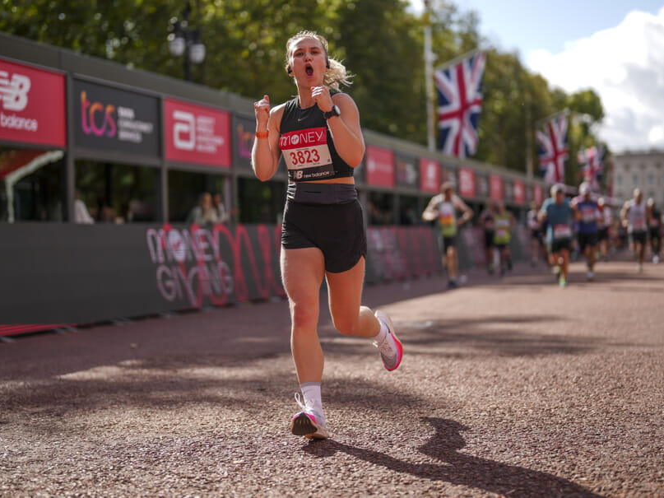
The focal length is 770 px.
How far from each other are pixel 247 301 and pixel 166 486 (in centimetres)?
1041

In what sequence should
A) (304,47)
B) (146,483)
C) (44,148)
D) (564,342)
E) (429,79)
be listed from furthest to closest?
(429,79) → (44,148) → (564,342) → (304,47) → (146,483)

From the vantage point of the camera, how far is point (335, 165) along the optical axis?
13.5 feet

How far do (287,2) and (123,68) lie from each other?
1928 centimetres

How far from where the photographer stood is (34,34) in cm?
2207

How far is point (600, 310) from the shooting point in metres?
10.5

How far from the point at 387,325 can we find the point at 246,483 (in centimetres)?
188

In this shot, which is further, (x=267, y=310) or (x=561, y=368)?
(x=267, y=310)

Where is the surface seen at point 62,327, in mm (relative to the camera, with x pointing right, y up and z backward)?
(-3382, -983, -9788)

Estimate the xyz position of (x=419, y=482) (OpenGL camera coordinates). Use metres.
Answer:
(0.37, -0.98, -3.25)

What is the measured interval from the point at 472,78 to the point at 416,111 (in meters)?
14.3

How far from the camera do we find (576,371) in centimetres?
580

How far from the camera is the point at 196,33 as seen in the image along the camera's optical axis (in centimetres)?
1836

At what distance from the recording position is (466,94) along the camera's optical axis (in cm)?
2616

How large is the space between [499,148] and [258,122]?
5827 cm

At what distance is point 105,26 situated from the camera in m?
26.0

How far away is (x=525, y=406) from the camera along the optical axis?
4.66m

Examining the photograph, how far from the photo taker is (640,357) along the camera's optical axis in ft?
20.8

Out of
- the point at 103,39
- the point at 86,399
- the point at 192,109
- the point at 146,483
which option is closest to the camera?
the point at 146,483

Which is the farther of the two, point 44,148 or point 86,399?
point 44,148

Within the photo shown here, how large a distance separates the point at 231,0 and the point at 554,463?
29.6m

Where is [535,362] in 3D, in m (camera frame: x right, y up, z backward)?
(1.67, -0.93, -6.33)

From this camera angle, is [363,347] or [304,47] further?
[363,347]
